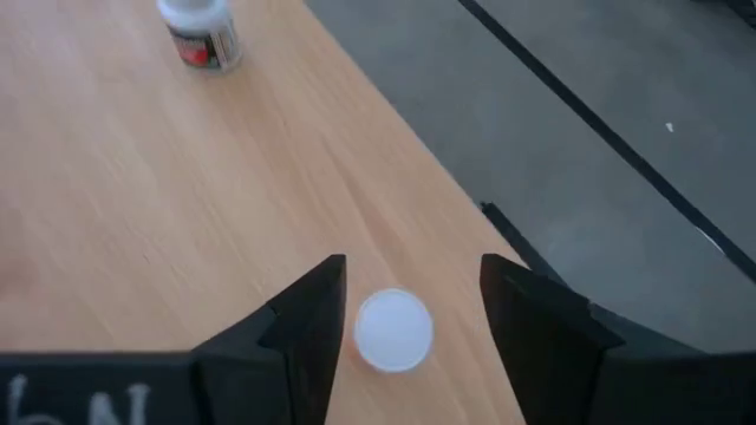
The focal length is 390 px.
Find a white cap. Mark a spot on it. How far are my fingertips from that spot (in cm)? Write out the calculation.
Where the fingertips would meet: at (412, 278), depth ~ 10.9 cm
White cap: at (395, 322), depth ~ 12.7 cm
Ahead = object depth - fingertip depth = 12.7 - 10.9 = 1.8 cm
Right of the fingertips ~ -0.4 cm
Down from the fingertips ~ 1.8 cm
Total distance = sqrt(ahead**2 + right**2 + down**2) = sqrt(1.8**2 + (-0.4)**2 + 1.8**2) = 2.6 cm
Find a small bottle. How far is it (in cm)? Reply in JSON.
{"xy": [197, 18], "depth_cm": 19.3}
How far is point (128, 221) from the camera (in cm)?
18.5
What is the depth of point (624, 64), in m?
1.503
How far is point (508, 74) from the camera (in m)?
1.395
